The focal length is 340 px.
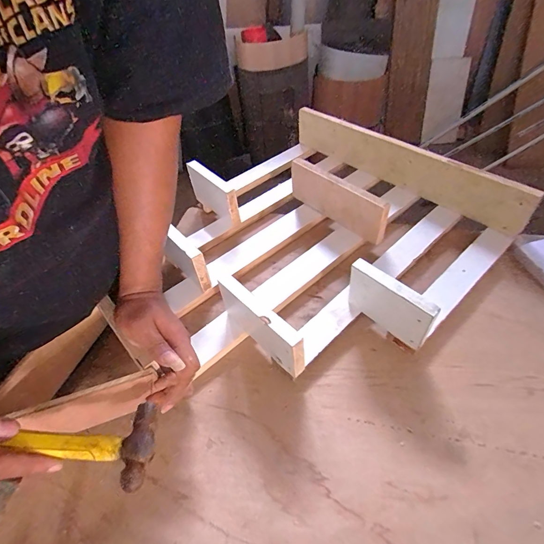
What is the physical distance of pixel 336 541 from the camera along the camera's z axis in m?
0.340

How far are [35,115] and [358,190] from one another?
0.430 metres

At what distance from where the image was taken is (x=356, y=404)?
0.422 metres

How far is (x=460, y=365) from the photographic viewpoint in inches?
17.51

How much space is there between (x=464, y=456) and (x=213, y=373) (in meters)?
0.313

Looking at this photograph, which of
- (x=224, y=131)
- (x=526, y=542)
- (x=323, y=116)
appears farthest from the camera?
(x=224, y=131)

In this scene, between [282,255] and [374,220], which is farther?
[282,255]

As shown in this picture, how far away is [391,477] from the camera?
0.371m

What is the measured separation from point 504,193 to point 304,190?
321mm

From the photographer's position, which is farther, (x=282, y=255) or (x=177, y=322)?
(x=282, y=255)

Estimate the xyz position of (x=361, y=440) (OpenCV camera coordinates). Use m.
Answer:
(0.104, 0.195, 0.398)

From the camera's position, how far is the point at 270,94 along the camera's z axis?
0.786 meters

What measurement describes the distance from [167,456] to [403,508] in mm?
264

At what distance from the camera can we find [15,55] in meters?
0.190

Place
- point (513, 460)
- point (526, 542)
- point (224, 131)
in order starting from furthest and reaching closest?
1. point (224, 131)
2. point (513, 460)
3. point (526, 542)

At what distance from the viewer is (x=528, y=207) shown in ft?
1.666

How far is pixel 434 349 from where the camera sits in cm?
46.2

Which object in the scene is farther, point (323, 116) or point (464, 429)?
point (323, 116)

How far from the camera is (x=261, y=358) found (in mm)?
474

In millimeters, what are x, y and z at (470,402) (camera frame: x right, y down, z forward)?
(242, 158, 415)

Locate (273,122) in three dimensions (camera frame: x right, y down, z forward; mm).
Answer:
(3, -358, 807)

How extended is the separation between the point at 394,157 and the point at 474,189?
153 mm

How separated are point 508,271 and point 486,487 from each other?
1.036ft
